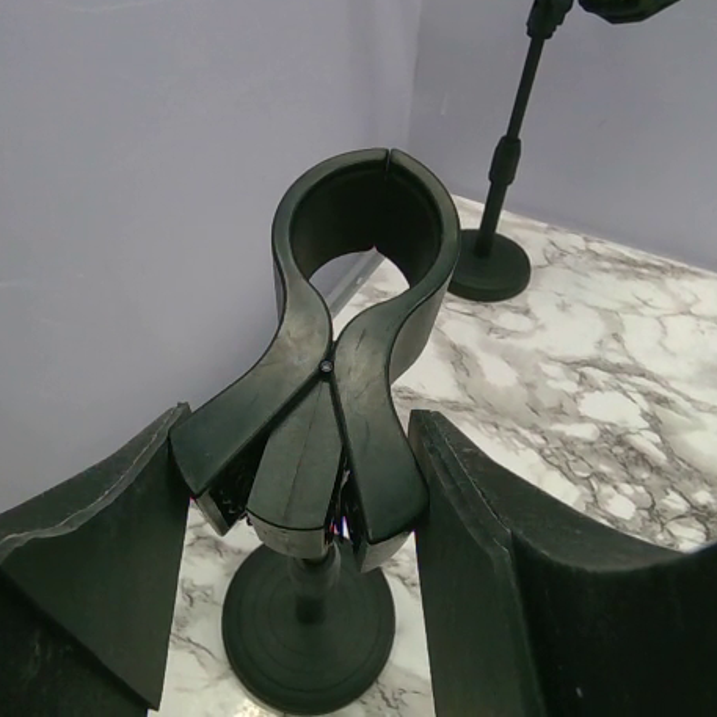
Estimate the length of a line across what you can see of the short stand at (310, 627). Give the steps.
Actual span ~ 10.9 cm
Endpoints: (223, 635), (395, 621)
Span in the image = sqrt((395 - 223)**2 + (635 - 621)**2) = 173 px
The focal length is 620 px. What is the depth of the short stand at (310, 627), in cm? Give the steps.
Depth = focal length * actual span / span in the image = 620 * 10.9 / 173 = 39.1 cm
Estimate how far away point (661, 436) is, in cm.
51.4
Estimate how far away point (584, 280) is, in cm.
66.0
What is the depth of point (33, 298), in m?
0.329
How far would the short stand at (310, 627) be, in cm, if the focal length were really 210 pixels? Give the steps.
Depth = focal length * actual span / span in the image = 210 * 10.9 / 173 = 13.2 cm
